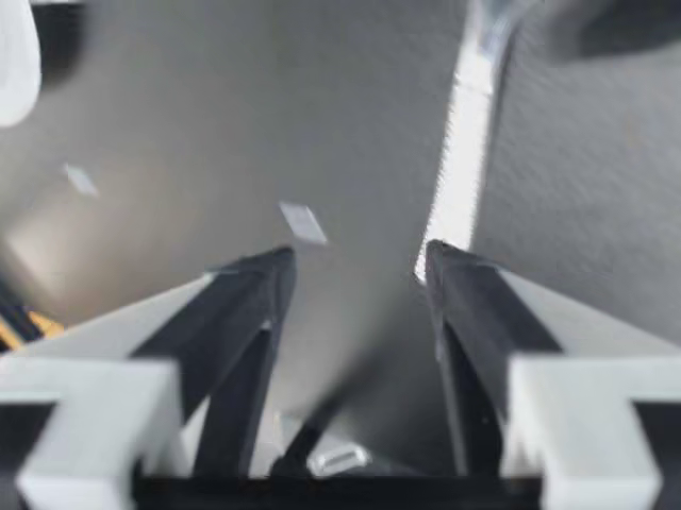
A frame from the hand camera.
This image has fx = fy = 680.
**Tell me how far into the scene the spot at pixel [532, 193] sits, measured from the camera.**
around 7.3 inches

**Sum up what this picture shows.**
It is a slightly blurry view past two open gripper fingers to a dark grey surface with a pale narrow strip and two small light patches on it.

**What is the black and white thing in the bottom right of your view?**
It is one of my gripper's fingers.

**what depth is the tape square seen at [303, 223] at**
around 10.5 inches

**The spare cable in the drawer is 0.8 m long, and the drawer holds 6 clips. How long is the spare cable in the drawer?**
0.8 m

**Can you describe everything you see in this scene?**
My black and white gripper fingers are open above a dark grey surface. Two small pale patches lie on the surface, with a long, narrow, whitish strip to the right of them. A white rounded object is partly visible in the top left corner, and something orange and black shows at the left edge.

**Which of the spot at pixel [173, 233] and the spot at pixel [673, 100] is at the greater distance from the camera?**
the spot at pixel [173, 233]

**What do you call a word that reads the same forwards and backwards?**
It is called a palindrome.

